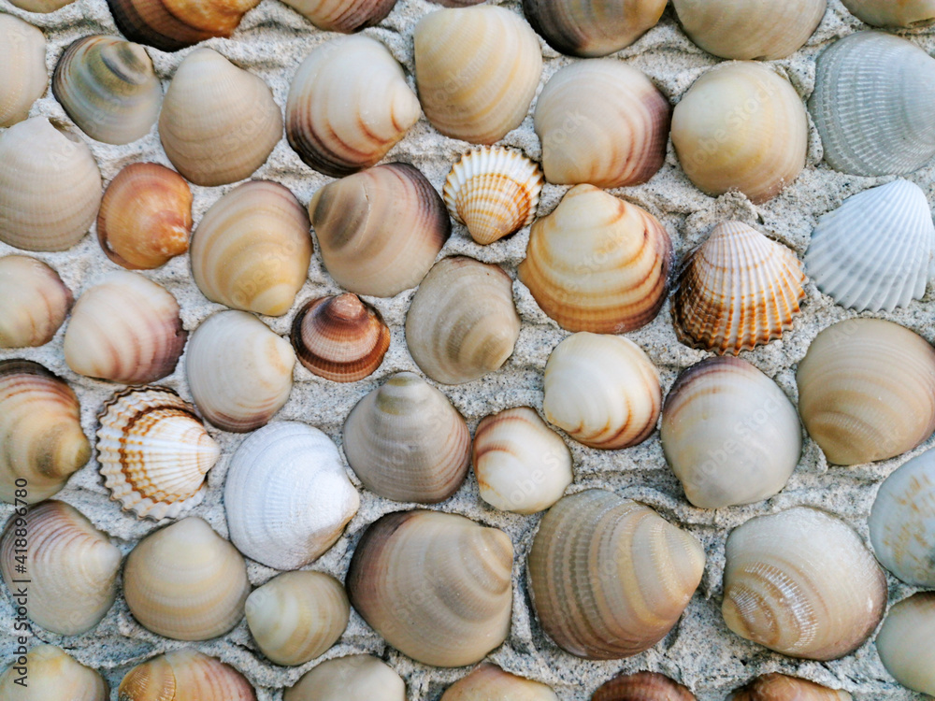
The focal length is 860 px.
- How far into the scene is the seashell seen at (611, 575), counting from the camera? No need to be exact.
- 8 inches.
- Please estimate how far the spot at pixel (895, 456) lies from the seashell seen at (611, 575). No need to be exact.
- 3 inches.
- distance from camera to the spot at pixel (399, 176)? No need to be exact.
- 8 inches.
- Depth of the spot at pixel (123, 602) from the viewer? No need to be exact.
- 8 inches.
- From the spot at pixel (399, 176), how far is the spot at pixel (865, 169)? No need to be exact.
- 4 inches.
